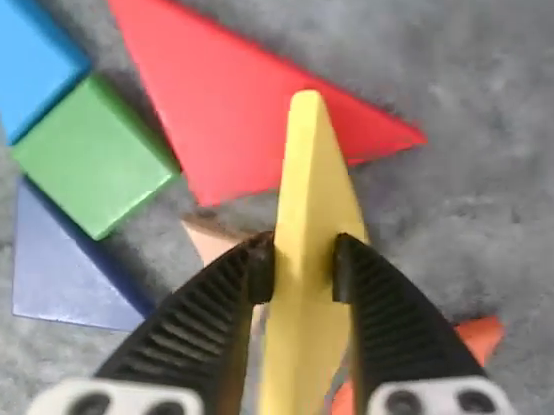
What gripper opening do I need for the green square at column 90, row 154 in cm? Return JSON.
Answer: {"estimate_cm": 3.4}
Guess how far the green square at column 90, row 154 is from the lens. (in cm) Return JSON.
Answer: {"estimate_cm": 12.5}
Please identify which of the red triangle at column 221, row 92 and the blue triangle at column 68, row 282 is nearest the camera. Return JSON.
Answer: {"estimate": "red triangle"}
Need depth of the yellow triangle at column 308, row 325 from the camera. (in cm) Return JSON.
Answer: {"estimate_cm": 11.9}
The yellow triangle at column 308, row 325 is how far from the blue triangle at column 68, row 282 in cm? Return JSON.
Answer: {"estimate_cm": 7.6}
